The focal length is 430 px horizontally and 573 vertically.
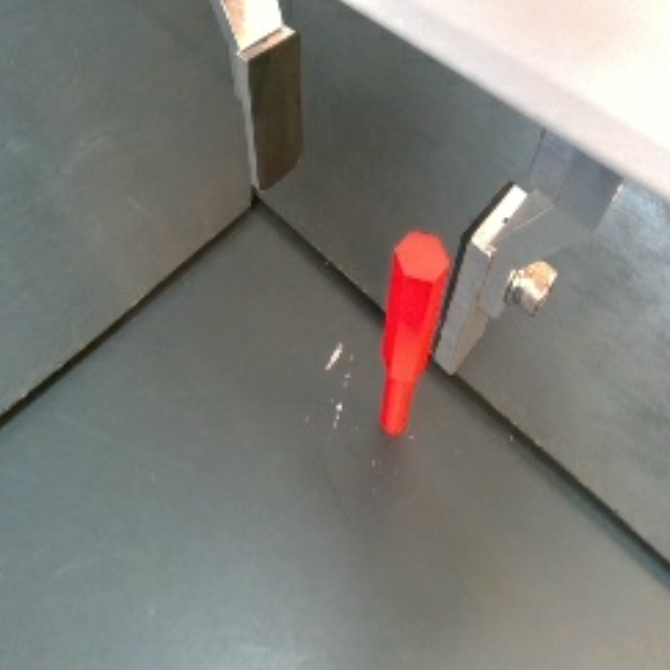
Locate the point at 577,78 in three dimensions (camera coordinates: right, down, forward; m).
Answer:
(0.037, -0.029, 0.065)

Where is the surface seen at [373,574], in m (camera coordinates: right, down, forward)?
(0.019, 0.089, 0.215)

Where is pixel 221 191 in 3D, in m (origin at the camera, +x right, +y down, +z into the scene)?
(-0.085, -0.081, 0.322)

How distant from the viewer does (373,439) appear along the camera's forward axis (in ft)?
0.819

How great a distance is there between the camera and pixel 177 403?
25.8 centimetres

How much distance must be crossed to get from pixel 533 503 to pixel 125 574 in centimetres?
21.3

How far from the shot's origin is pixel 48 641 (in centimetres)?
19.8

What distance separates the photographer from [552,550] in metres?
0.222

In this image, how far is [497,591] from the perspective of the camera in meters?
0.212

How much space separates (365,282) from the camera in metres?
0.290

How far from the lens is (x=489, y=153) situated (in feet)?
0.829

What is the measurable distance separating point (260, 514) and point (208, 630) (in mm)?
47

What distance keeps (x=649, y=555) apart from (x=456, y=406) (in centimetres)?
10.9

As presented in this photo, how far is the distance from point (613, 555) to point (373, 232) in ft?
0.625

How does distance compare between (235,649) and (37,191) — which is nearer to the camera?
(235,649)

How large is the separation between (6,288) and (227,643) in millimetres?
196

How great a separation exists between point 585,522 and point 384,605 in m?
0.113

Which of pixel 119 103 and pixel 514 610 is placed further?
pixel 119 103

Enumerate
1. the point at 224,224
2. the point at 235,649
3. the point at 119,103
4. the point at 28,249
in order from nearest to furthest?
the point at 235,649, the point at 28,249, the point at 119,103, the point at 224,224

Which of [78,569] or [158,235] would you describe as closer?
[78,569]

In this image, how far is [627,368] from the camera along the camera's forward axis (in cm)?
21.9

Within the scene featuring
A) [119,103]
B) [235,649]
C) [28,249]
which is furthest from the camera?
[119,103]

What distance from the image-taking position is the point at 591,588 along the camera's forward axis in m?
0.213
